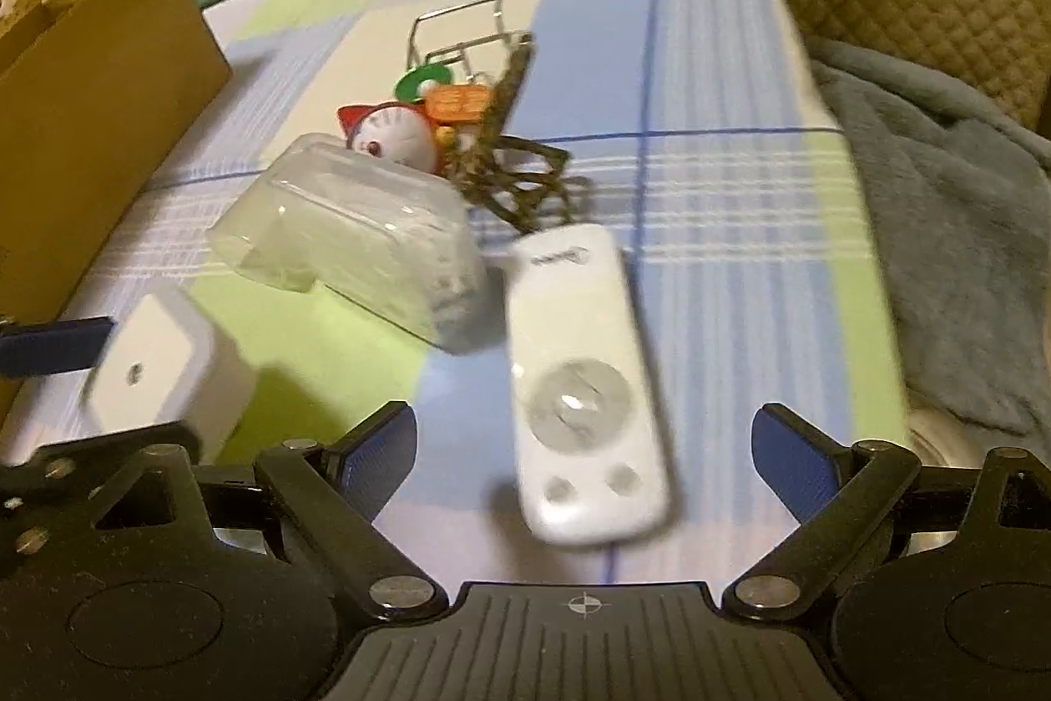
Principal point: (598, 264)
- position of the Doraemon toy wrt camera, x right, y up, z backward, units centimetres?
= [-8.1, 5.3, -25.1]
- In the camera's frame, with x right, y up, z backward, what is the (x, y, z) position of the white remote in centimetres?
= [-0.1, -3.6, -18.9]
